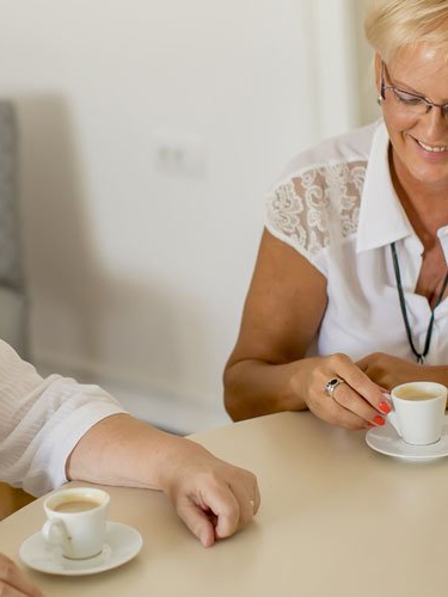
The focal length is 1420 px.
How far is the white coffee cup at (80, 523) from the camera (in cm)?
147.4
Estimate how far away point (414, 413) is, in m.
1.688
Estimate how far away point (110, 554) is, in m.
1.494
